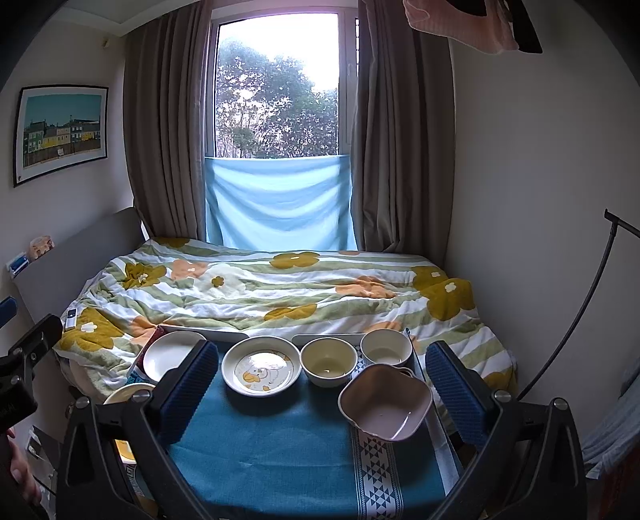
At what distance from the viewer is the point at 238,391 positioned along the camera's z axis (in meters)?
0.417

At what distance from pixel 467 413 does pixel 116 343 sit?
3.450ft

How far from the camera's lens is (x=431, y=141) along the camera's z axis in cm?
119.3

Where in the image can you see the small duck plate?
(261, 370)

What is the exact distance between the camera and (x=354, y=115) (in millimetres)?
1342

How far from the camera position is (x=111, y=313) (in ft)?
2.533

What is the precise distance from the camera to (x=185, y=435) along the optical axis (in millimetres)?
331

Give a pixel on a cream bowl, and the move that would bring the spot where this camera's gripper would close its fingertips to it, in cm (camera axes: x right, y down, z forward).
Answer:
[328,361], offset (1.8, 15.3, 38.0)

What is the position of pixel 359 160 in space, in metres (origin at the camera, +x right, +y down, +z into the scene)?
(0.248, -0.699, 1.407)

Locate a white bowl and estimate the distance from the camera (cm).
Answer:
(386, 347), 54.0 cm

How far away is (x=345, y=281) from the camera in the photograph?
117.3cm

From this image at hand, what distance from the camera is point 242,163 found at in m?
1.496

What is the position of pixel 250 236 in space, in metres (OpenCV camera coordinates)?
(-0.480, -0.258, 1.658)

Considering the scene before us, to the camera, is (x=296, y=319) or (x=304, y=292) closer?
(x=296, y=319)

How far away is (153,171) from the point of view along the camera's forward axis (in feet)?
4.640

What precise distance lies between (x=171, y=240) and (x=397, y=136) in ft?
5.224

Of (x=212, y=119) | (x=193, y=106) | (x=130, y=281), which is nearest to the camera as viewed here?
(x=130, y=281)

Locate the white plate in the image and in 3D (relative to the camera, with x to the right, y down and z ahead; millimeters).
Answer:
(169, 355), at (-370, 202, 504)

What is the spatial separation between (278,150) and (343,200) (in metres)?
0.586

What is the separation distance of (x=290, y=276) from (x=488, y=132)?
1.273m

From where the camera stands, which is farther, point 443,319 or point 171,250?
point 171,250

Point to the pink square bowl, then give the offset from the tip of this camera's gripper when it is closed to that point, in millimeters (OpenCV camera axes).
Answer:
[386,402], offset (128, 214, 292)
